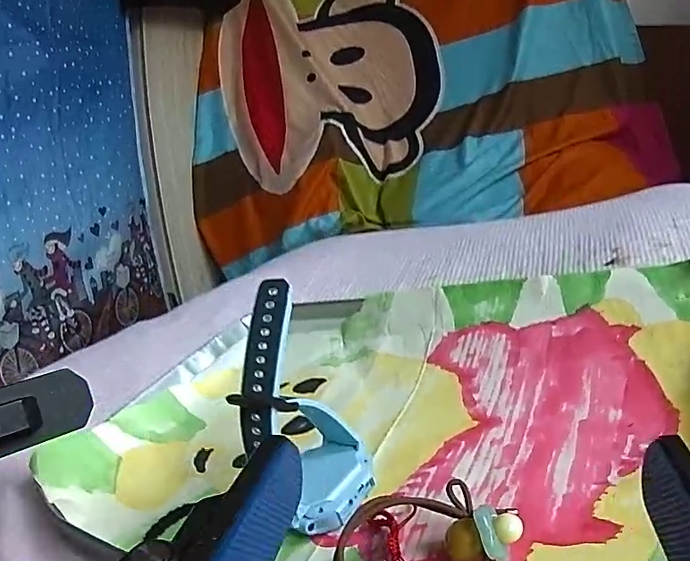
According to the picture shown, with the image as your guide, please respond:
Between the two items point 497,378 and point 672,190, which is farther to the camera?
point 672,190

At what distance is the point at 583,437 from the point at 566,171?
3.707 ft

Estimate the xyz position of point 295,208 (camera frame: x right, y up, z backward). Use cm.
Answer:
(-13.2, 18.5, -142.7)

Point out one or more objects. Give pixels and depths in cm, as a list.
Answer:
- black strap (265, 349): 22.1 cm
- yellow bead (464, 542): 18.1 cm

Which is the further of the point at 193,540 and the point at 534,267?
the point at 534,267

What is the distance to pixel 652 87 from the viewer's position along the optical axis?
1.342m

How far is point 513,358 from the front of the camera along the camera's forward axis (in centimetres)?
31.0

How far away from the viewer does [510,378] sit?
0.977 feet

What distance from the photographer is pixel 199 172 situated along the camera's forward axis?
1.557 m

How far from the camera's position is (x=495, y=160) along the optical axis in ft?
4.302

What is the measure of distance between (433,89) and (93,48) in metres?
0.927

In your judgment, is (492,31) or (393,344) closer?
(393,344)

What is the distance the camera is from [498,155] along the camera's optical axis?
4.328ft

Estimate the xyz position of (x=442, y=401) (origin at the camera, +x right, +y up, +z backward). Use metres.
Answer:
(0.054, -0.068, -0.302)

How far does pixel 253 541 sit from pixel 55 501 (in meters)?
0.236

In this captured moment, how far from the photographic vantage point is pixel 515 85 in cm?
135.6

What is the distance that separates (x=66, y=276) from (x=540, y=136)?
3.848ft

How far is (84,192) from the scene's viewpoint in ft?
3.725
